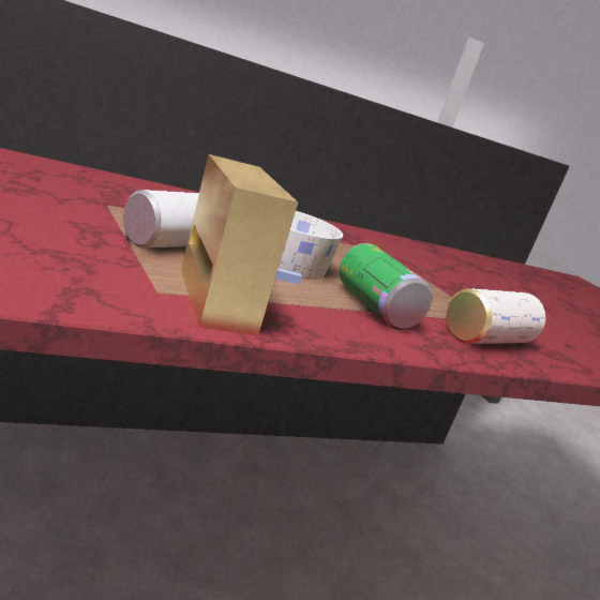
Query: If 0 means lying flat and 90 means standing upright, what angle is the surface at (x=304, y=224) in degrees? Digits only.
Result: 85
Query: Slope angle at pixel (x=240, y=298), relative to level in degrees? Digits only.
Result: 90
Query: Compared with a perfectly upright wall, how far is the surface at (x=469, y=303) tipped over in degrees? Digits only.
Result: 0
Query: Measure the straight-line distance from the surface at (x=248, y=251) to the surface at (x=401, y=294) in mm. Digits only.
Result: 216
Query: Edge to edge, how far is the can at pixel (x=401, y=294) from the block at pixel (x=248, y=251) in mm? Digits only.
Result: 150
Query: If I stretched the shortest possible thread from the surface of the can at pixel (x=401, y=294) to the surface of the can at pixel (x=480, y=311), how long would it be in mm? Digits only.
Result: 41
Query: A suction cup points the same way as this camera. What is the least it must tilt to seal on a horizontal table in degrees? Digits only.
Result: 71
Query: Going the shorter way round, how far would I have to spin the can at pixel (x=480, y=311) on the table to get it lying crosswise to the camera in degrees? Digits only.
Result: 33
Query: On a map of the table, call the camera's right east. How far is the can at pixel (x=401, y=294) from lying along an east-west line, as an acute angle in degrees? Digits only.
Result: 66
